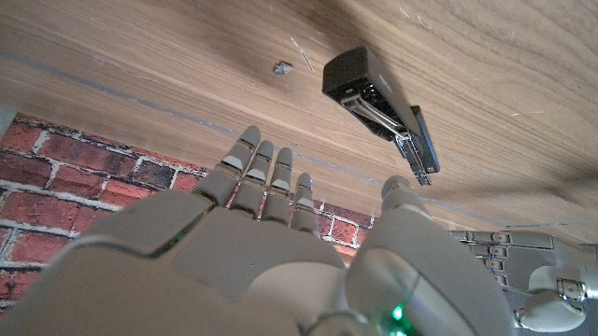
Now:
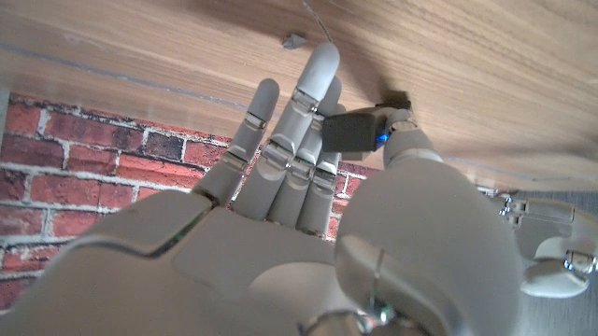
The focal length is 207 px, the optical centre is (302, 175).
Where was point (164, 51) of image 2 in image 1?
[176, 75]
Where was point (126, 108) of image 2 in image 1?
[127, 134]
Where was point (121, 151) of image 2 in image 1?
[111, 176]
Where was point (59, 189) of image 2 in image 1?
[34, 208]
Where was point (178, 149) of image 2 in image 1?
[168, 179]
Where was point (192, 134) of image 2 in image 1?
[184, 166]
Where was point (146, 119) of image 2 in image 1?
[143, 147]
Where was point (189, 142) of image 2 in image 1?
[180, 173]
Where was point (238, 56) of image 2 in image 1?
[238, 81]
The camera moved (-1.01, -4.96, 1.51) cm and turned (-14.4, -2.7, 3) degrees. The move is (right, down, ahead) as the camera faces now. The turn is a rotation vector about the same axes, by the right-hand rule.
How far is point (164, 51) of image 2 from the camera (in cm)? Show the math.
Same point in image 1: (176, 75)
Lens distortion: small, but non-square pixels can throw off triangulation
Estimated depth ≈ 21.0 cm
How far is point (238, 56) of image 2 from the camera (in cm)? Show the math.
Same point in image 1: (238, 81)
Lens distortion: small, but non-square pixels can throw off triangulation
Estimated depth ≈ 20.0 cm
